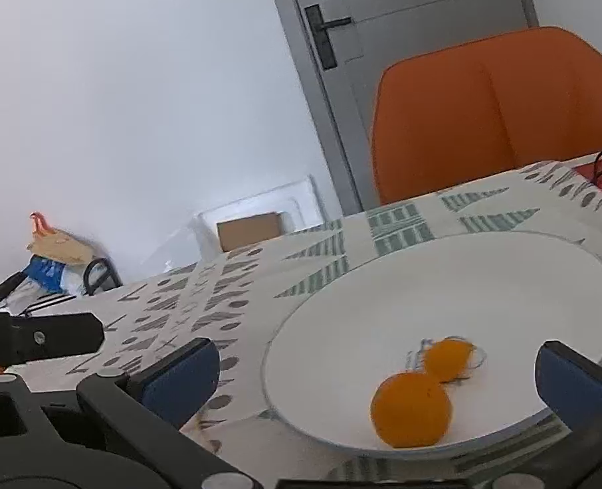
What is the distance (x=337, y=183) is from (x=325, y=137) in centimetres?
17.4

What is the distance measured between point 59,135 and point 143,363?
1.758m

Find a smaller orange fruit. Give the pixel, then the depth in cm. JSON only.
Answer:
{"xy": [450, 360], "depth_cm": 24.6}

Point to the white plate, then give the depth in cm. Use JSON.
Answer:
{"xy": [559, 290], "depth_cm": 26.7}

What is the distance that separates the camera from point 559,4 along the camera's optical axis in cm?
127.7

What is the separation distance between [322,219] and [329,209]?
4.7cm

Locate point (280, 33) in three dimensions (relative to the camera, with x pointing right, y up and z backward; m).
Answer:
(-0.090, 0.733, -1.630)

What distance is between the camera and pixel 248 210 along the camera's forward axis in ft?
6.077

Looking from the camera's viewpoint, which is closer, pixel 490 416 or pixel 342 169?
pixel 490 416

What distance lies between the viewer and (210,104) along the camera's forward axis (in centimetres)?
174.7

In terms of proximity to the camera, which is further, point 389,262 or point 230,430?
point 389,262

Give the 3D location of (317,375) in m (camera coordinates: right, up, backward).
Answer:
(0.009, -0.078, -0.291)

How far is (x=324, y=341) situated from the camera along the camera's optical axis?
0.317 meters

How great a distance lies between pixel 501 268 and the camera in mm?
315

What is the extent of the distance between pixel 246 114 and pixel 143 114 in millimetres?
410

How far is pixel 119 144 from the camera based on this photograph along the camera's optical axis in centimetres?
183.4

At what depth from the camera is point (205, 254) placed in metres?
1.762

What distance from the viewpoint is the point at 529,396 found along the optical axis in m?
0.220

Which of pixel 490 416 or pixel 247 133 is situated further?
pixel 247 133
